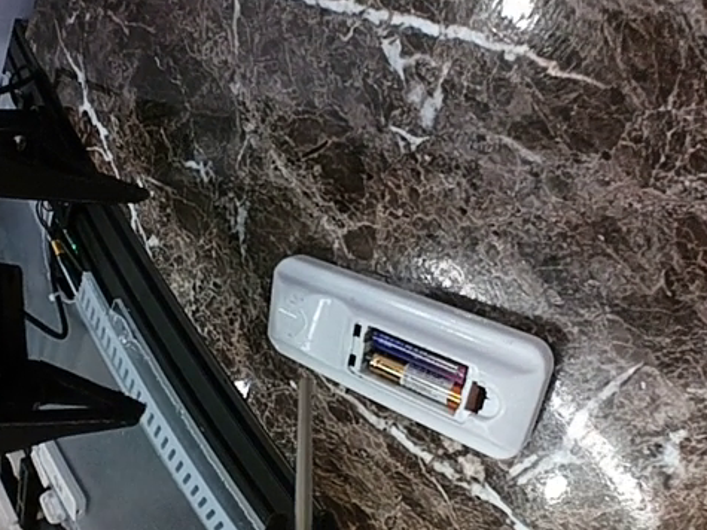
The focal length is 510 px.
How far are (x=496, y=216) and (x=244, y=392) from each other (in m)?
0.180

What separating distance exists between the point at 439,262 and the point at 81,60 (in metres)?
0.361

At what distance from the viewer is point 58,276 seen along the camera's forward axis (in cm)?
43.1

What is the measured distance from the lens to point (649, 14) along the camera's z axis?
0.459ft

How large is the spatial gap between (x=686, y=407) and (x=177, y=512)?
1.185ft

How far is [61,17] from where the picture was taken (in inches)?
15.35

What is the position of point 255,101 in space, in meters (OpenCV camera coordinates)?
(-0.050, -0.085, 0.252)

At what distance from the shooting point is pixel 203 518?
1.095ft

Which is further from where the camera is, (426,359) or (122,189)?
(426,359)

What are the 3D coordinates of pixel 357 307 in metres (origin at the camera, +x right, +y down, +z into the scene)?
(0.002, 0.017, 0.207)

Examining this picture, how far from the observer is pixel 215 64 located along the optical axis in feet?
0.877

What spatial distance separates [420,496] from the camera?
0.725ft

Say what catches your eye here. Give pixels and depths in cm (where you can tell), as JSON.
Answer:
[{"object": "remote", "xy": [411, 353], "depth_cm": 19.3}, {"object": "cover", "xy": [304, 472]}]

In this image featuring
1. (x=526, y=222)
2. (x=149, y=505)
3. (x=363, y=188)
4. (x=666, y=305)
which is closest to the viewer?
(x=666, y=305)

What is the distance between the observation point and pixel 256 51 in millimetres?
247

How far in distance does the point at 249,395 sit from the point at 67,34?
366 millimetres

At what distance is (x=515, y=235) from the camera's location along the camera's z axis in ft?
0.599
